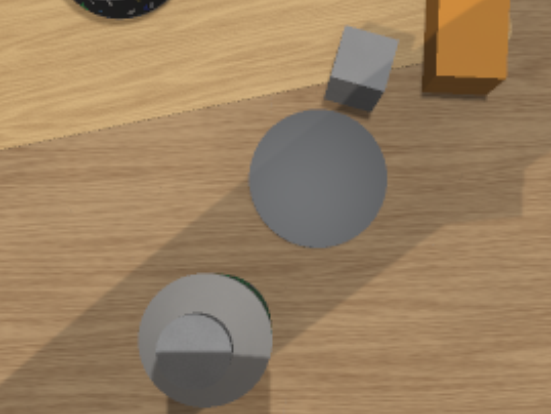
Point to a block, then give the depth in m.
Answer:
(361,68), 0.348 m

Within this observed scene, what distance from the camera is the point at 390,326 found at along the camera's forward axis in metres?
0.374

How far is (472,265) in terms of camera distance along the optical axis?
0.379 m

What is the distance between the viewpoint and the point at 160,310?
0.264 metres

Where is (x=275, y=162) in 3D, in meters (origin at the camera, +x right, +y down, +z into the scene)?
(0.000, -0.026, 0.381)

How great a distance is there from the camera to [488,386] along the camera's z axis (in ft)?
1.214

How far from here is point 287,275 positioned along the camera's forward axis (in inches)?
14.83

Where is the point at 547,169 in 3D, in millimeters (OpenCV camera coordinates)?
(173, -22, 387)

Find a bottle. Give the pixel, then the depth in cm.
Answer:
(205, 341), 23.2 cm

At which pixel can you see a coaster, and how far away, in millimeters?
[318, 179], 380 millimeters

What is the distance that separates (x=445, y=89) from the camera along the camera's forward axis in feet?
1.256

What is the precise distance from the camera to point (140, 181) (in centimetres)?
38.3

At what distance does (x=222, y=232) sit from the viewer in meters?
0.379
